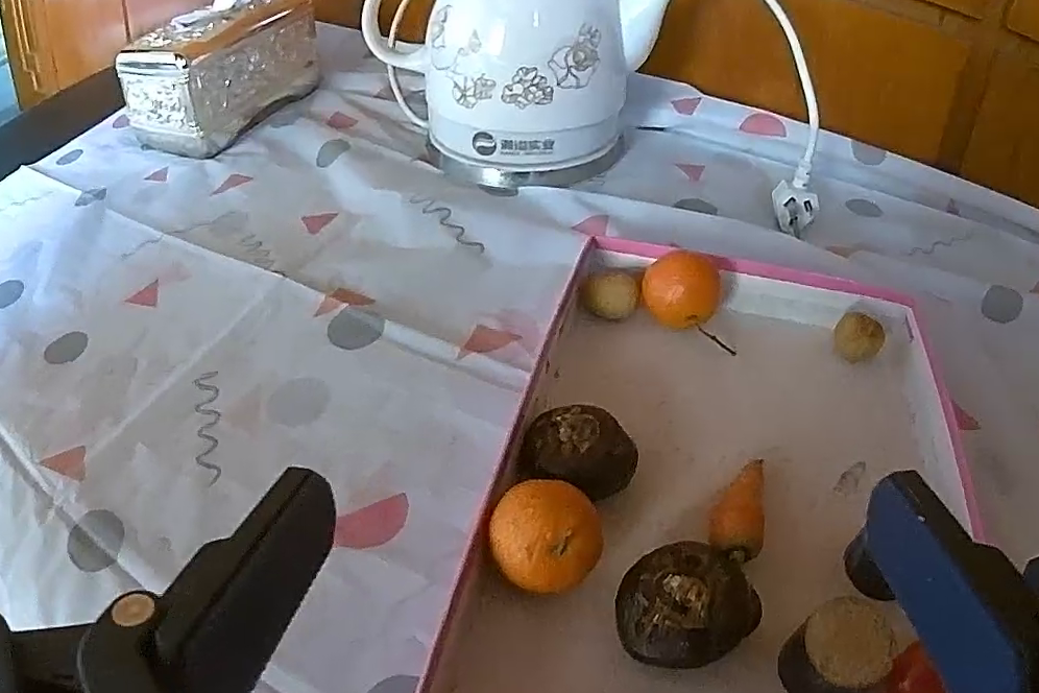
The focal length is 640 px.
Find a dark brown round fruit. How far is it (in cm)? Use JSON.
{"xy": [573, 443], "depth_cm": 23.4}
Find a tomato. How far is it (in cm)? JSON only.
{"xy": [915, 688], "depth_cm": 16.1}
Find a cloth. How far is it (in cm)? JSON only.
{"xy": [103, 354], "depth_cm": 26.9}
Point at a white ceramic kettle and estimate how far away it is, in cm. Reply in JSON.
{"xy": [532, 47], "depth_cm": 38.2}
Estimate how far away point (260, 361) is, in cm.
28.2
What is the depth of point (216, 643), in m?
0.06
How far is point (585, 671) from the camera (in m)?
0.18
